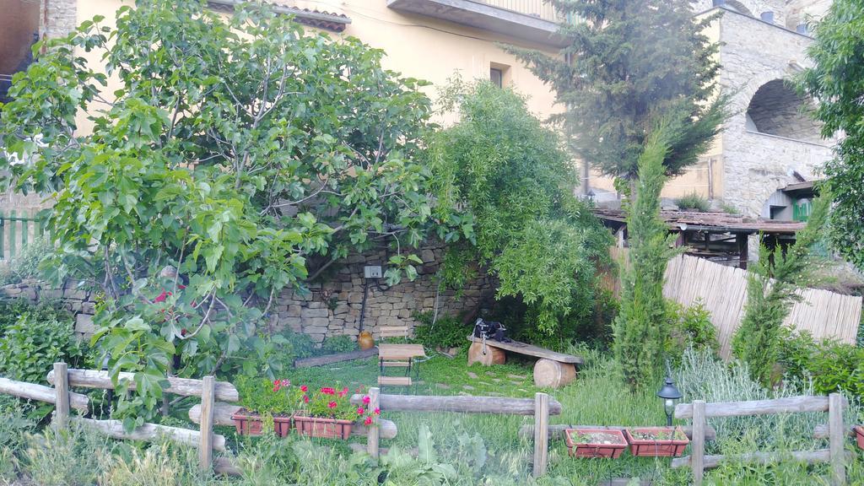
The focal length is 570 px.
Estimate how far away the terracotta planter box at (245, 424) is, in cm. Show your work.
Opposite edges: (233, 422), (262, 422)
Actual size ≈ 23.5 cm
Size in the image = 262 - 233 = 29 px
Distance = focal length · actual size / size in the image = 570 · 23.5 / 29 = 461.9 cm
